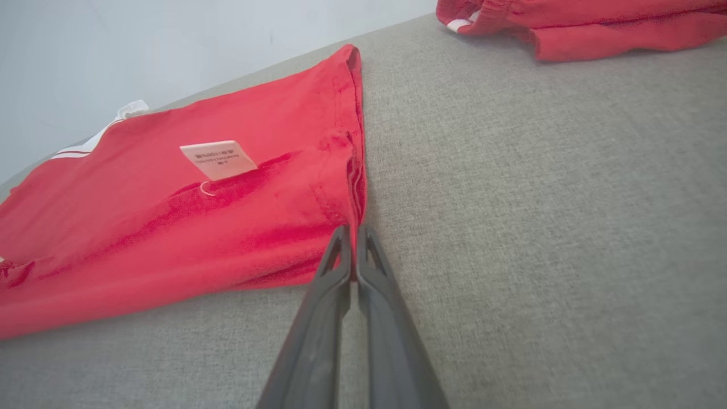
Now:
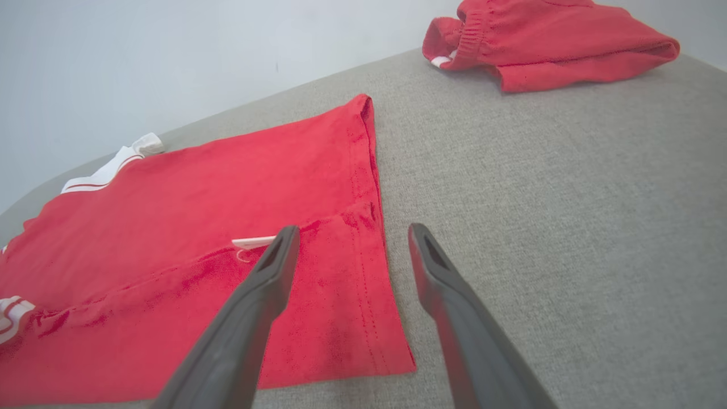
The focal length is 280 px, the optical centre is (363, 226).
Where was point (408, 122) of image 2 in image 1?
[419, 99]
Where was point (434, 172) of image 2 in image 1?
[452, 162]
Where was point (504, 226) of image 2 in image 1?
[548, 239]
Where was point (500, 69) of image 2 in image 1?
[535, 32]
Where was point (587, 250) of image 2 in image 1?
[664, 277]
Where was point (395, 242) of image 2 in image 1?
[401, 255]
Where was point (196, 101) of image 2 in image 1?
[186, 77]
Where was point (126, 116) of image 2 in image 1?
[113, 95]
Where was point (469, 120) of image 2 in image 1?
[496, 95]
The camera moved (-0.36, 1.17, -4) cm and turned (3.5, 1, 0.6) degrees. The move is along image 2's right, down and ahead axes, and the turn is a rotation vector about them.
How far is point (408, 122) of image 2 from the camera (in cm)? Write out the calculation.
In image 1: (419, 99)
Lens distortion: small
With the camera's turn undone = (419, 99) rotated by (-3.5, -1, -0.6) degrees = (411, 119)
Disparity in x = 411 - 408 = 3 px, too small to triangulate
Depth ≈ 24.2 cm
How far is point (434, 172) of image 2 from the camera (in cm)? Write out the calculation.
In image 1: (452, 162)
Lens distortion: small
With the camera's turn undone = (452, 162) rotated by (-3.5, -1, -0.6) degrees = (445, 179)
Disparity in x = 445 - 434 = 11 px
Pixels from centre = 445 - 363 = 82 px
Depth = (focal length * move right - pixels from centre * move ahead) / disparity = (280 * (-0.36) - 82 * (-4)) / 11 = (-100.8 - (-328)) / 11 = 227.2 / 11 = 20.7 cm
